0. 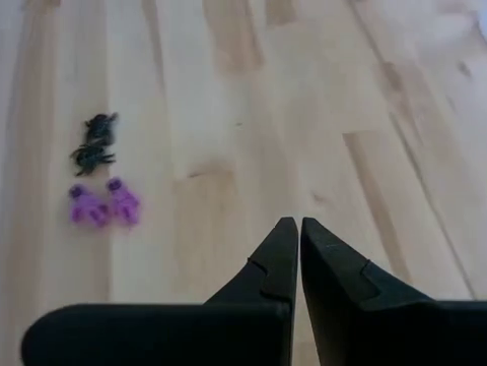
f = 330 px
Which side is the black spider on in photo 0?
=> left
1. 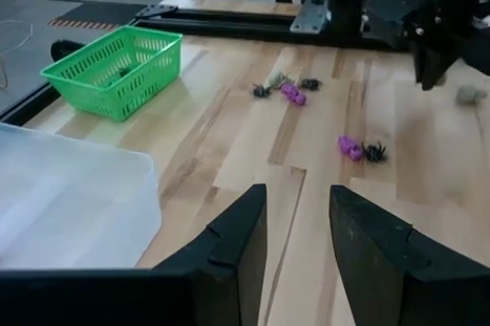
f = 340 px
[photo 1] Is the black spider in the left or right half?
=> right
